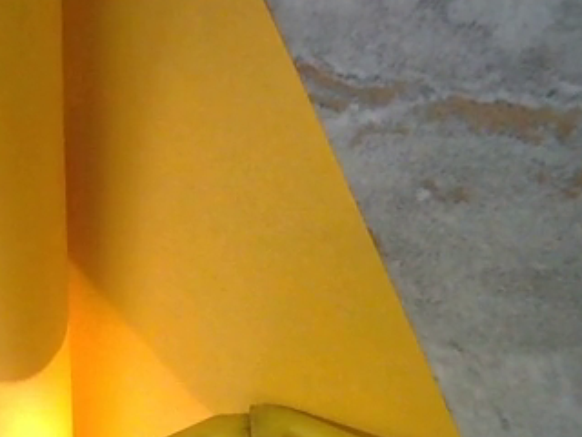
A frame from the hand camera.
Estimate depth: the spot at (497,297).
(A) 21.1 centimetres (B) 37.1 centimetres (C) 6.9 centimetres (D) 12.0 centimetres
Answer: (C)
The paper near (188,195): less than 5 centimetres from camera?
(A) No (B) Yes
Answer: (A)
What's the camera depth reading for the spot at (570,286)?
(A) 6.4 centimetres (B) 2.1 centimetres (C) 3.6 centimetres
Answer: (A)
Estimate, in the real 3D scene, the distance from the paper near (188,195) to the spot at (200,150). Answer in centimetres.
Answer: 0.6 centimetres
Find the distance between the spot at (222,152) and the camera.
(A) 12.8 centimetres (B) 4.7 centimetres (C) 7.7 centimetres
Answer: (C)
